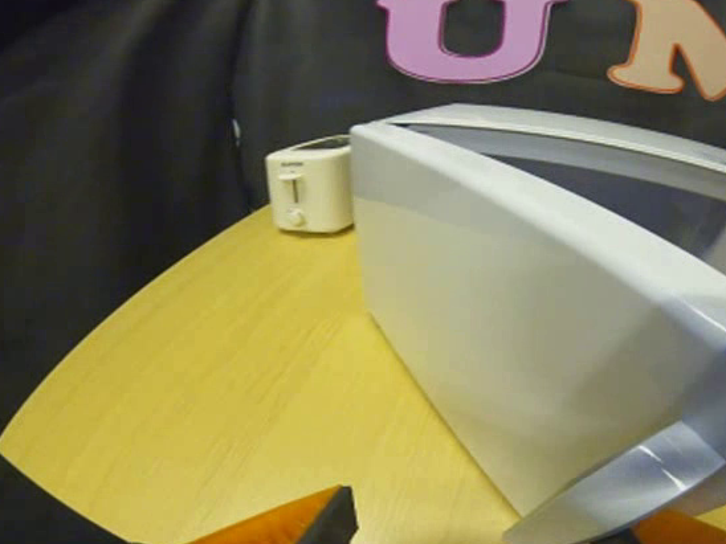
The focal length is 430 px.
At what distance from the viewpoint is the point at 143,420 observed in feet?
1.115

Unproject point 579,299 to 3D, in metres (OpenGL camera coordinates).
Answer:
(0.067, -0.008, -0.120)

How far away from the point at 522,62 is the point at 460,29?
117 millimetres

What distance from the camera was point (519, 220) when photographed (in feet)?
0.462

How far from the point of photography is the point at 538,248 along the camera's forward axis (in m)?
0.134

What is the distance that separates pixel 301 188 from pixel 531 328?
1.624ft

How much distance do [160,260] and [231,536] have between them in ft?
2.495

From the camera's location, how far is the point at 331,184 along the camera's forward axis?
593 millimetres

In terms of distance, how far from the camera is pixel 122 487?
0.902 ft

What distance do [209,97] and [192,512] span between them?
0.764 metres

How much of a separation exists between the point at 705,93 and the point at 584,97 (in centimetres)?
19.5

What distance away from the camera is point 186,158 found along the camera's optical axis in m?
0.739

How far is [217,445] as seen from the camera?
12.23 inches

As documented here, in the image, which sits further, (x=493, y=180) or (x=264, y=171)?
(x=264, y=171)

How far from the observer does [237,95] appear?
0.754 metres

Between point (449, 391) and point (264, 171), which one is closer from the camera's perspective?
point (449, 391)

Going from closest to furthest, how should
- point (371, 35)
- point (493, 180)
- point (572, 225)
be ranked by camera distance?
point (572, 225), point (493, 180), point (371, 35)

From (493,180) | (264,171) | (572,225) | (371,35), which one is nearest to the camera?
(572,225)

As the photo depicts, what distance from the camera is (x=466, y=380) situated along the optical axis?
0.745ft

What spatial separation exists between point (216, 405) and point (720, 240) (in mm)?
460

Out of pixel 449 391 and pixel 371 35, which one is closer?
pixel 449 391

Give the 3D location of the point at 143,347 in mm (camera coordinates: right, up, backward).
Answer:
(-256, -81, -433)

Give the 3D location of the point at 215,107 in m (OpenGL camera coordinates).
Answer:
(-0.307, 0.372, -0.745)
